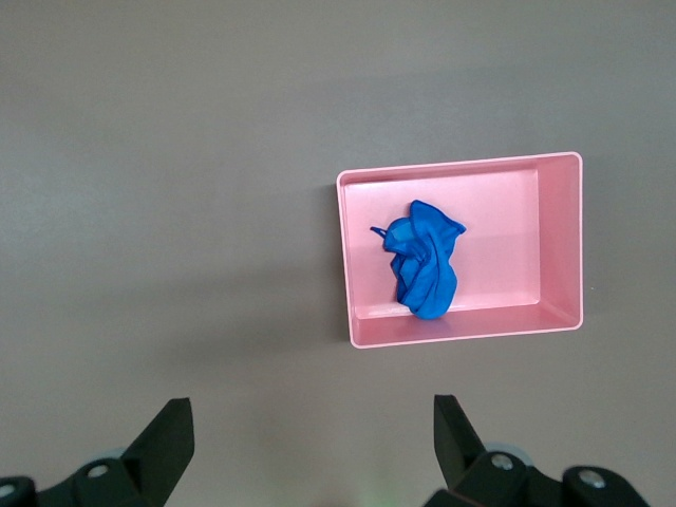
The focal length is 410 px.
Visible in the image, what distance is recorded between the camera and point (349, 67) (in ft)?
1.975

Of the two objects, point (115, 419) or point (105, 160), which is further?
point (115, 419)

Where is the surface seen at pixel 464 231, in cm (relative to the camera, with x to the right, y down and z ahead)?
(18.8, -3.5, 62.2)

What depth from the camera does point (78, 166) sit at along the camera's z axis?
0.626m

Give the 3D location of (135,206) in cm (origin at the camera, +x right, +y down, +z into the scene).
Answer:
(-32.0, -7.6, 63.5)

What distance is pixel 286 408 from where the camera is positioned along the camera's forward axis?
2.232ft

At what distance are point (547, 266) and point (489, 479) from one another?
598 mm

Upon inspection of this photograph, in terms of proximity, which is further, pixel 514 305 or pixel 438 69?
pixel 514 305

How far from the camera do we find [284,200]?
0.633 metres

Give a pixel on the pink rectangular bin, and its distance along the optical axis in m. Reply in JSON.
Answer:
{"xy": [559, 243], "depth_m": 0.591}

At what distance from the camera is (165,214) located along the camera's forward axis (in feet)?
2.091

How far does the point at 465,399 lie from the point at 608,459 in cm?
27.4

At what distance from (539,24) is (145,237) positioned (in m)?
0.675

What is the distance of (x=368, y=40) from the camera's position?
597 millimetres

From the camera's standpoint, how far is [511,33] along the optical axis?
0.593m

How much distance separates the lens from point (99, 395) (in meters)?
0.678

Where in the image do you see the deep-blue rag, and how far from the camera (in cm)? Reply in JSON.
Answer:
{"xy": [426, 259], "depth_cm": 61.4}

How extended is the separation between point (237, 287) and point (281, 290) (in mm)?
71
